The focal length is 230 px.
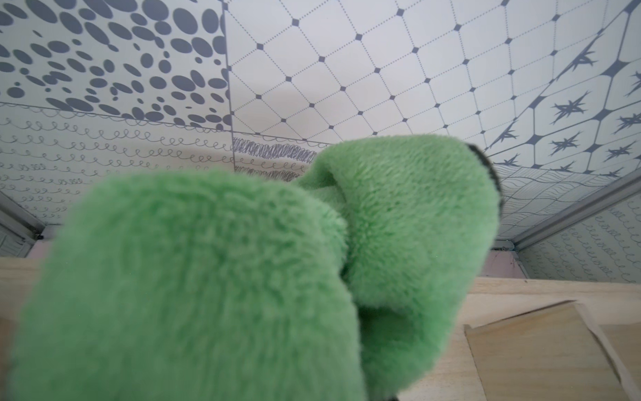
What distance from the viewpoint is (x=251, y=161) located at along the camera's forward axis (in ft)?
1.233

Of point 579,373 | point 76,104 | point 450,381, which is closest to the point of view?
point 579,373

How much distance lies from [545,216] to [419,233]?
813mm

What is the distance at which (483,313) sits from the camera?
20.4cm

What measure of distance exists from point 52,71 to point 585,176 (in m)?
0.899

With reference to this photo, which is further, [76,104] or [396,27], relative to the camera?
[76,104]

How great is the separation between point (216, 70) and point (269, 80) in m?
0.060

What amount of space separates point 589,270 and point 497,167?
410 millimetres

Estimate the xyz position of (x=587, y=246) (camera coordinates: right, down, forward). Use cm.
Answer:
(65.6, 10.5, 58.7)

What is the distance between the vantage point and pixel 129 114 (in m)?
0.294

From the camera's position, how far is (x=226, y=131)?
0.328m

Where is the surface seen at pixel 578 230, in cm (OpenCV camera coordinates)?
(65.0, 7.1, 60.1)

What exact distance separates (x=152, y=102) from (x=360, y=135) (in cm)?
28.2

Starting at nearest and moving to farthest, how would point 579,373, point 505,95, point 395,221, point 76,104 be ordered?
point 395,221
point 579,373
point 76,104
point 505,95

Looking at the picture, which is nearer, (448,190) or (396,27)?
(448,190)

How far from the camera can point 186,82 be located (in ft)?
0.885

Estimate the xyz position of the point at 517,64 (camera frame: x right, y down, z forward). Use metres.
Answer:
(0.248, -0.160, 0.293)

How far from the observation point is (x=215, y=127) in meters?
0.321

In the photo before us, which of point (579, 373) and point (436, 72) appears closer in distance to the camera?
point (579, 373)

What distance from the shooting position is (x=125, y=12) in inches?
8.40

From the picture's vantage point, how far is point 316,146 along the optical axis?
36.5 centimetres

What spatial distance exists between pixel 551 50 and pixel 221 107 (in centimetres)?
41.5

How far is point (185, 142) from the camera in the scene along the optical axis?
0.336 metres
